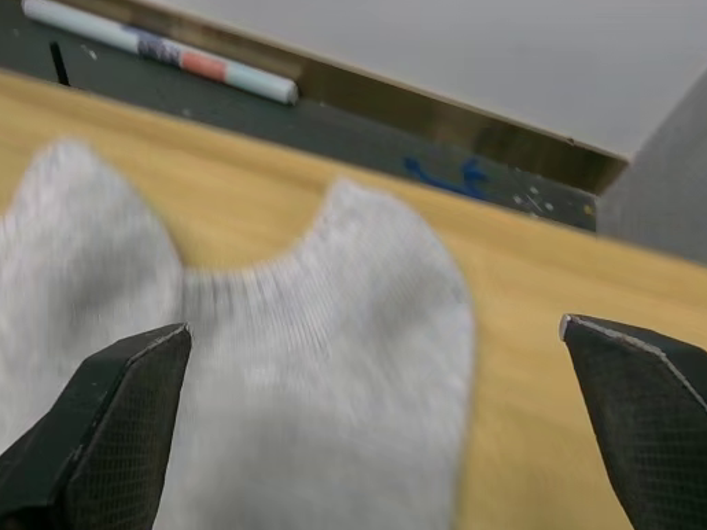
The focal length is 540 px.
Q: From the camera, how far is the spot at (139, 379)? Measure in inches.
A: 3 in
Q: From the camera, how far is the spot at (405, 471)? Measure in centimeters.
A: 13 cm
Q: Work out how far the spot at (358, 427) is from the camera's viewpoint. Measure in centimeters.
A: 13 cm
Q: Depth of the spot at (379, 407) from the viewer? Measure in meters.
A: 0.14 m
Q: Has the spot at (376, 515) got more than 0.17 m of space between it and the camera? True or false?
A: false
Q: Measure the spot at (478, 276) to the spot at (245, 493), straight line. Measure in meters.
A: 0.09 m
